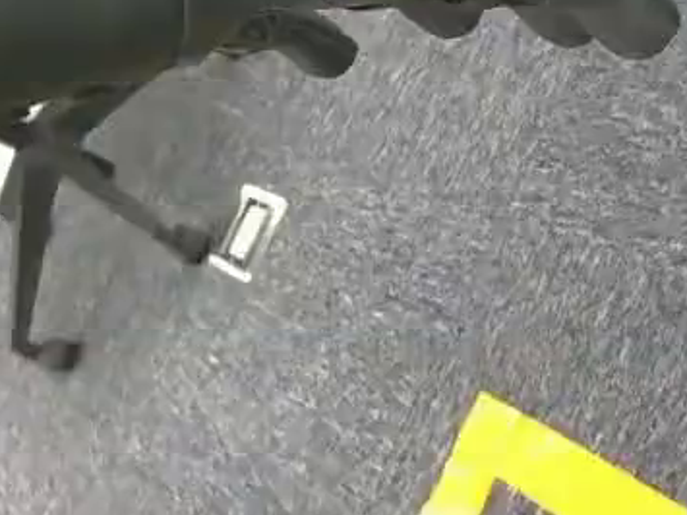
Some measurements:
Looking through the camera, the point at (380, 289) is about 26 inches away.
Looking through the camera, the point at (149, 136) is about 40 inches away.
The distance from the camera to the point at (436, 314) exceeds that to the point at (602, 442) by 5 inches.
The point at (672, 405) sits 18 inches from the camera.
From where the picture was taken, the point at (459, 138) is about 26 inches away.
